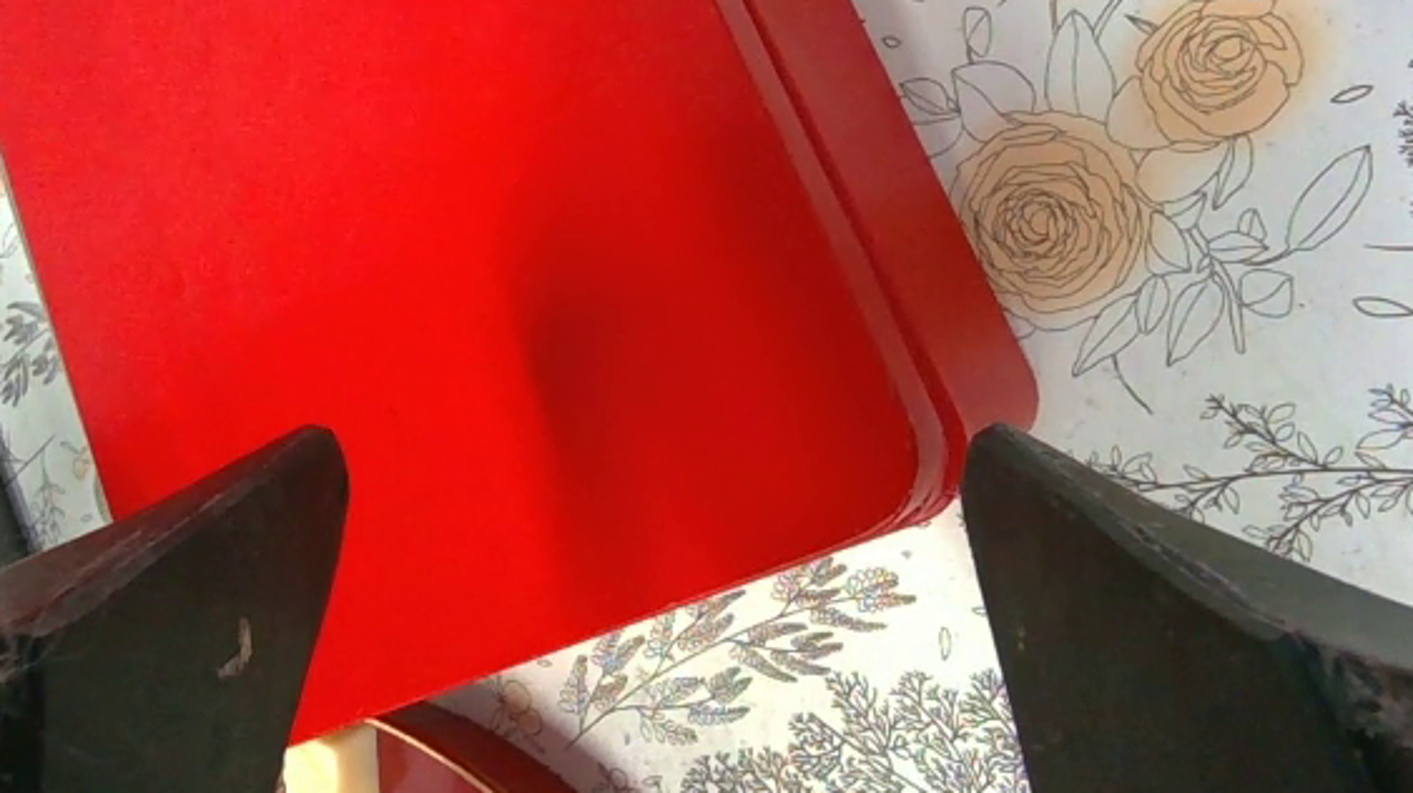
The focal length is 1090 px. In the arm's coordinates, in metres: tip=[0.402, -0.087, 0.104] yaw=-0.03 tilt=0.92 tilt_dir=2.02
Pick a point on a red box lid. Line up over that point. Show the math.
Red box lid: pixel (473, 184)
Spot straight below the gripper: (731, 421)
Gap right in the image ≈ -0.052 m
Gap up in the image ≈ 0.038 m
Image right, in the arm's axes = (cos(yaw), sin(yaw)) = (cos(-0.03), sin(-0.03)) = (1.000, -0.030)
Image up, in the arm's axes = (-sin(yaw), cos(yaw)) = (0.030, 1.000)
Move = gap right · image right + gap up · image up = -0.052 · (1.000, -0.030) + 0.038 · (0.030, 1.000) = (-0.051, 0.040) m
Goal = tip + move = (0.402, -0.087) + (-0.051, 0.040) = (0.351, -0.047) m
Length of the move = √((-0.051)² + 0.040²) = 0.065 m
Lined up before moving (within 0.02 m)? 0.065 ≥ 0.02, so no
